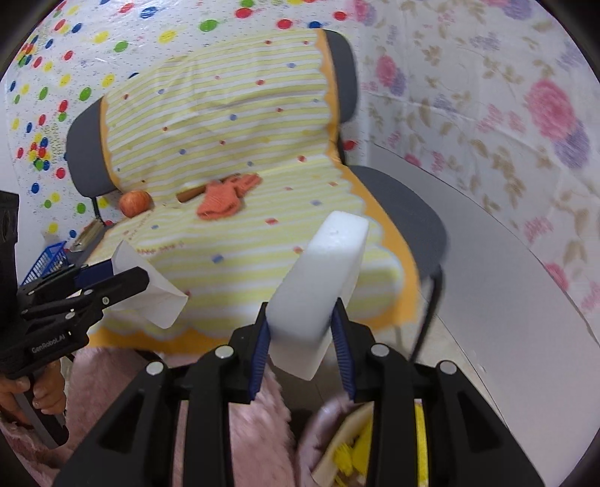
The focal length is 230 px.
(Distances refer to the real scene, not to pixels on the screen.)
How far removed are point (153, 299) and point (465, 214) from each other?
61.2 cm

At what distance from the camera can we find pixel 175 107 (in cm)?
37.4

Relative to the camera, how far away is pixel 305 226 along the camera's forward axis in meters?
0.314

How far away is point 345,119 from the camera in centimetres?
44.8

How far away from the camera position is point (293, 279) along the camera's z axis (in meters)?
0.124

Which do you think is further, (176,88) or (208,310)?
(176,88)

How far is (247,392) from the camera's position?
0.062m

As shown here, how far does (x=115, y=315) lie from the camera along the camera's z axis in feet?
0.743

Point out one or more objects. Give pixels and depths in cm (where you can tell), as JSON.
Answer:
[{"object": "red apple", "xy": [135, 202], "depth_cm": 44.7}, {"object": "orange glove", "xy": [221, 200], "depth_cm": 35.2}, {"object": "white foam block", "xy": [322, 277], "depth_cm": 12.5}, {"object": "brown stick", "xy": [191, 194], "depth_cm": 45.6}, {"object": "blue basket", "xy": [49, 258]}]

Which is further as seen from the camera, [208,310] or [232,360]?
[208,310]

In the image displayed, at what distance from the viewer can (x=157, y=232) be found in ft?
1.139

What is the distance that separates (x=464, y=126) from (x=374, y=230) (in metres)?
0.375

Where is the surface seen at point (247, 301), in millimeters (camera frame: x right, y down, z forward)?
(-54, 50, 231)

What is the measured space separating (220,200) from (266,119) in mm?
225

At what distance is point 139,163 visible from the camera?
0.427 metres

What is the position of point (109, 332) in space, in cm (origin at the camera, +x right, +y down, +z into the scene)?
(-25.0, 10.5, 21.5)

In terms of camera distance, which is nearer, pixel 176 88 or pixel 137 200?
pixel 176 88

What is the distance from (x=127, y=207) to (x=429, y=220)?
0.622 meters
